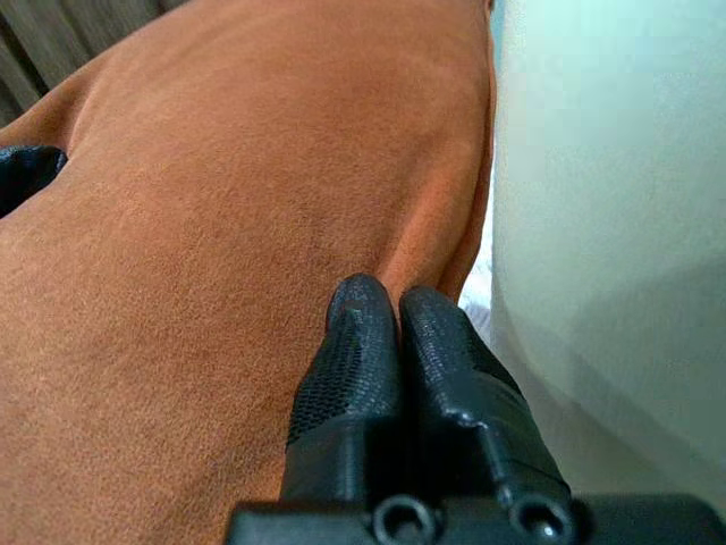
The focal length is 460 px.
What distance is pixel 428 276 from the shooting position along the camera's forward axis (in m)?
0.114

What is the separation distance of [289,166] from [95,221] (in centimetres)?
5.3

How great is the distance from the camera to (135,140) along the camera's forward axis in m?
0.148

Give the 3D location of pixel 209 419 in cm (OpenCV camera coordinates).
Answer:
(-3.0, 3.0, 8.9)

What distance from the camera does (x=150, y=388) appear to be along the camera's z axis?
0.093 metres

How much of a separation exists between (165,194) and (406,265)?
68 mm

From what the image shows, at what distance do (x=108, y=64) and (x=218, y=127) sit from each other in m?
0.121

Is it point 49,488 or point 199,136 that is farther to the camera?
point 199,136

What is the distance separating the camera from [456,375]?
66mm

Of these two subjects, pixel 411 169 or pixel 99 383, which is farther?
pixel 411 169

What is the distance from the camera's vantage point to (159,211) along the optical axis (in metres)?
0.120

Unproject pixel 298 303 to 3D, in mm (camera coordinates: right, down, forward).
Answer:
(-15, 8, 107)

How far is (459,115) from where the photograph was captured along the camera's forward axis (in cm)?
15.3

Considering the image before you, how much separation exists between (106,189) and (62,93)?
4.31 inches

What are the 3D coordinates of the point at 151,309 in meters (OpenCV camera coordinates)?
(-0.048, 0.009, 0.103)

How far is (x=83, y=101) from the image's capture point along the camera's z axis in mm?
197

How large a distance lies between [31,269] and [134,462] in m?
0.059

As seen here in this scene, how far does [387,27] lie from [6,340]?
0.163 m

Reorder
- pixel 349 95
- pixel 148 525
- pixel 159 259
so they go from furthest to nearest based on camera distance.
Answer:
pixel 349 95, pixel 159 259, pixel 148 525

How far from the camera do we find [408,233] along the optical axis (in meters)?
0.123

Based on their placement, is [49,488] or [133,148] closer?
[49,488]

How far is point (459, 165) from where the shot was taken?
5.44 inches

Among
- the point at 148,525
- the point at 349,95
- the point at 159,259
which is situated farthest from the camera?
the point at 349,95
